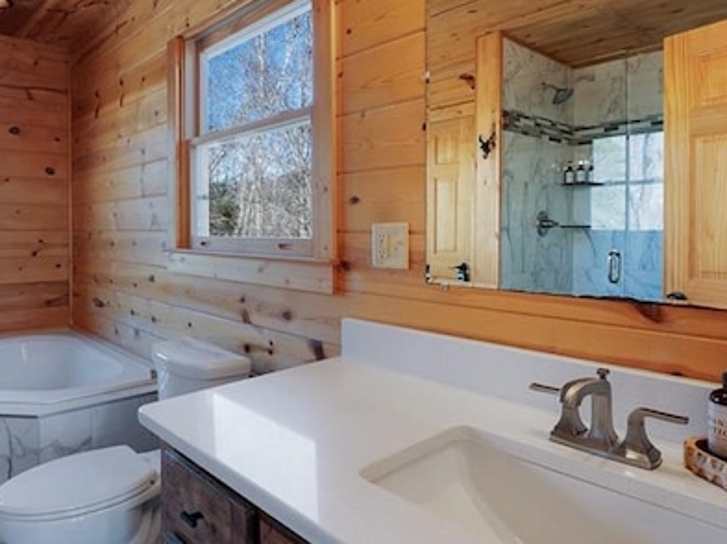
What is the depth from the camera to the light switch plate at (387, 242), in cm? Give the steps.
Opposite edges: (390, 222), (390, 269)
Actual size parallel to the image plane: about 12.1 cm
Apparent size = 269 - 222 = 47 px
Focal length: about 530 px
Distance = focal length * actual size / apparent size = 530 * 12.1 / 47 = 136.4 cm
